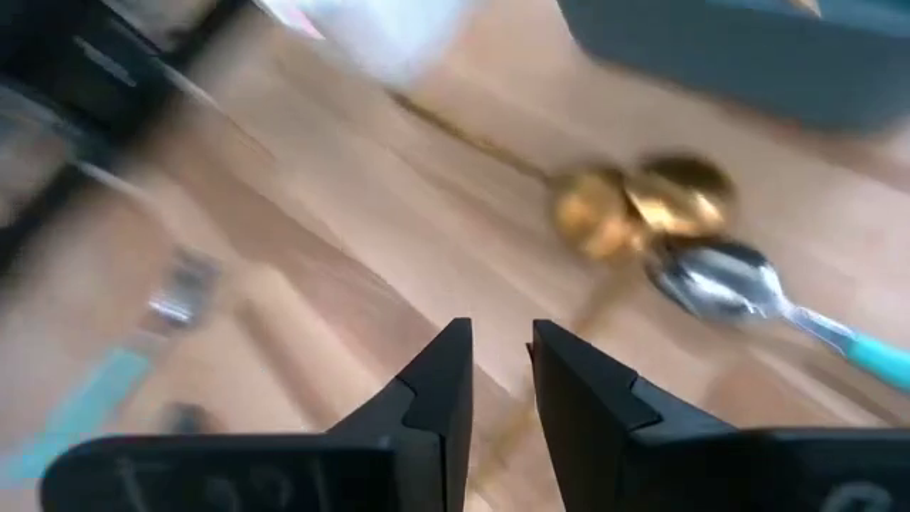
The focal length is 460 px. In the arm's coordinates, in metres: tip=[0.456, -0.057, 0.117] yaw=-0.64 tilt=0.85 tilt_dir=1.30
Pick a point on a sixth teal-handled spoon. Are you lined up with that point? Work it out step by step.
Sixth teal-handled spoon: at (718, 285)
Going straight down, the gripper lands at: (588, 396)
Error right in the picture ≈ 0.063 m
Error up in the picture ≈ 0.044 m
Picture right, in the arm's axes = (cos(yaw), sin(yaw)) = (cos(-0.64), sin(-0.64)) = (0.802, -0.597)
Picture up, in the arm's axes = (-sin(yaw), cos(yaw)) = (0.597, 0.802)
Move = error right × picture right + error up × picture up = 0.063 × (0.802, -0.597) + 0.044 × (0.597, 0.802) = (0.077, -0.002) m
Target = tip + move = (0.456, -0.057) + (0.077, -0.002) = (0.533, -0.059) m
Distance to move = √(0.077² + (-0.002)²) = 0.077 m
Lined up (within 0.02 m)? 0.077 ≥ 0.02, so no
